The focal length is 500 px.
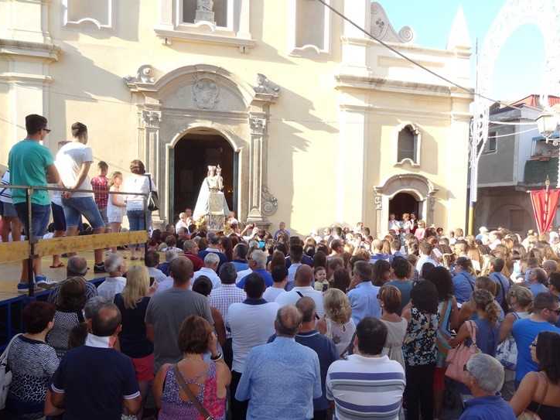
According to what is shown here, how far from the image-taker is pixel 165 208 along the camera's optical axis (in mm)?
17029

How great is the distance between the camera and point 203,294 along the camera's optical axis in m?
5.04

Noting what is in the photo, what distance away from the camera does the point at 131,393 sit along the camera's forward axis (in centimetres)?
322

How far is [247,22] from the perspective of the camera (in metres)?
17.6

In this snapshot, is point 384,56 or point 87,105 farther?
point 384,56

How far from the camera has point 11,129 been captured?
15329mm

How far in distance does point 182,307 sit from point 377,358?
5.97 ft

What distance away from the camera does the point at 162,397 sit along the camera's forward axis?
3.24 meters

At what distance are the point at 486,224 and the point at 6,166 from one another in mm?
25547

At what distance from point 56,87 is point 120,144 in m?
2.58

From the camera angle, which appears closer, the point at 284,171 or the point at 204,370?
the point at 204,370

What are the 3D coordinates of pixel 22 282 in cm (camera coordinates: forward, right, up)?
(560, -291, -82)

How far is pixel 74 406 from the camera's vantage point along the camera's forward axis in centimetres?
315

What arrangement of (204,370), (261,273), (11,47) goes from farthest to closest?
(11,47)
(261,273)
(204,370)

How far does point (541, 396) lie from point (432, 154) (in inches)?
690

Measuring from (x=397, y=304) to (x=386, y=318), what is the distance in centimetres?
17

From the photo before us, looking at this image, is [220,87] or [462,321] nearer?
[462,321]

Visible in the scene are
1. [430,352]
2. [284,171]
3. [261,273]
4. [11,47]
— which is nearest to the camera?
[430,352]

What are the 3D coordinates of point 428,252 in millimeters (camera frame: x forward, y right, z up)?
(8230, 2447, -703)

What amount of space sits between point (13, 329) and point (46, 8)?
43.6 feet

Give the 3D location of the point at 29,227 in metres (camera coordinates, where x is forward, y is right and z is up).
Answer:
(5.38, -2.71, -0.18)

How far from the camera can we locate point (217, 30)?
17.3m

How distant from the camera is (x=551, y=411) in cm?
336
